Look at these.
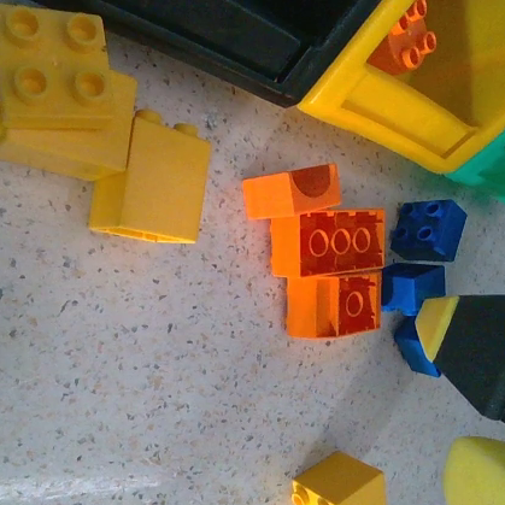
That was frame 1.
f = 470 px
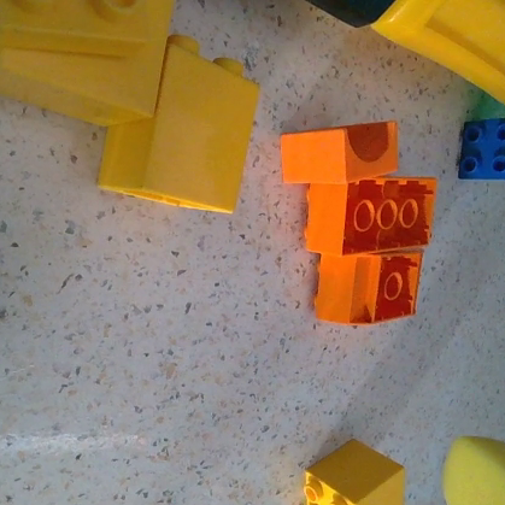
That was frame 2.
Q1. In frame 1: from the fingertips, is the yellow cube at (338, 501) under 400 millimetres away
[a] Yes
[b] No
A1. a

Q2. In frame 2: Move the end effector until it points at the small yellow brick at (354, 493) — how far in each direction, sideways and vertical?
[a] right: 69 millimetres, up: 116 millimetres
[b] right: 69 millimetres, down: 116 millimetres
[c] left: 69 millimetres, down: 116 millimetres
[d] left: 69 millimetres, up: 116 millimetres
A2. b

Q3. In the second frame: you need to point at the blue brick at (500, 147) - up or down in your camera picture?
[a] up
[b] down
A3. a

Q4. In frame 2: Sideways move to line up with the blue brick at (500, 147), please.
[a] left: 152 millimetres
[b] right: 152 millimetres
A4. b

